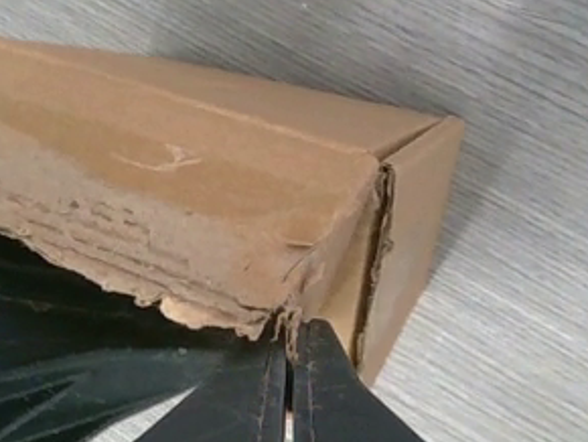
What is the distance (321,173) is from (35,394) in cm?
6.6

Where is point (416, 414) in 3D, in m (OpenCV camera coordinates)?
(0.043, 0.068, 0.277)

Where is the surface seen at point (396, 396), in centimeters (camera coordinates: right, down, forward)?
(3.6, 6.2, 27.8)

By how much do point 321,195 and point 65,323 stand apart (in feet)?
0.166

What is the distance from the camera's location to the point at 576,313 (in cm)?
25.3

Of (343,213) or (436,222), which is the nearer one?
(343,213)

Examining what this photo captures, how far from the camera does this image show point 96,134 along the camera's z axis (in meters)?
0.154

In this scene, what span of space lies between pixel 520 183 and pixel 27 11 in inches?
7.31

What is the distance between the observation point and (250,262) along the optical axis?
12.9cm

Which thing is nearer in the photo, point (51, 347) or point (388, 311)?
point (51, 347)

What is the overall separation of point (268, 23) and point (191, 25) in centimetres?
2.8

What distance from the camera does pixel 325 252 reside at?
13.9cm

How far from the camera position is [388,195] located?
0.169m

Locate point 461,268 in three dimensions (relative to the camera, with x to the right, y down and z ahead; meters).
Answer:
(0.055, 0.016, 0.261)

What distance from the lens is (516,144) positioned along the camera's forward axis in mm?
248

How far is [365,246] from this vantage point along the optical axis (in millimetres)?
166

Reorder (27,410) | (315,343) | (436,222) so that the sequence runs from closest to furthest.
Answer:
(315,343) → (27,410) → (436,222)

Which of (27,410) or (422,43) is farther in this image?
(422,43)

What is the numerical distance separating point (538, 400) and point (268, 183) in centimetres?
15.9

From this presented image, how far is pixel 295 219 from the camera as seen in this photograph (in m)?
0.139

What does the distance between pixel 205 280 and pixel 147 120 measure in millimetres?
48

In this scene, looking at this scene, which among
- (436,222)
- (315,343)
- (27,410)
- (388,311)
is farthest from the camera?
(436,222)

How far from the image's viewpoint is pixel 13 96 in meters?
0.163
